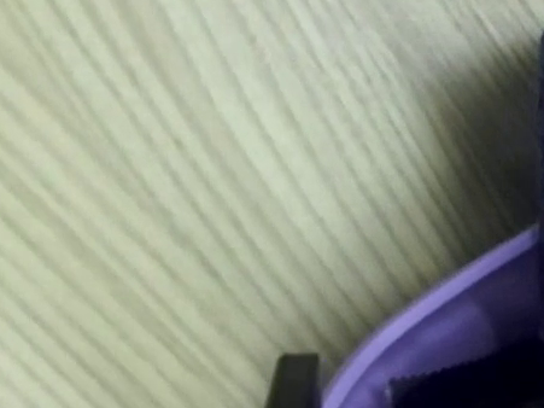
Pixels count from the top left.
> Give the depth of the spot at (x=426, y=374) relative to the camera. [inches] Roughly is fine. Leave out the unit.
8
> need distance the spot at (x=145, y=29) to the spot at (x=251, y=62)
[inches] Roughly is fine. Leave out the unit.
1
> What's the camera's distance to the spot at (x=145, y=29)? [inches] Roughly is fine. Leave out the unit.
8
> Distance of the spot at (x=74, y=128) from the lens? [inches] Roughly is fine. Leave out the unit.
8
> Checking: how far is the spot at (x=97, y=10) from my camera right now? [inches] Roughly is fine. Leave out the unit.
8
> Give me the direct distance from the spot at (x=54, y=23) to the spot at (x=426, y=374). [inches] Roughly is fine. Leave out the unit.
5
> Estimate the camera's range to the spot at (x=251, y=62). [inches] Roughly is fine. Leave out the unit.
9
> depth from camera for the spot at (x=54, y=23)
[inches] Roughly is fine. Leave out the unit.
8
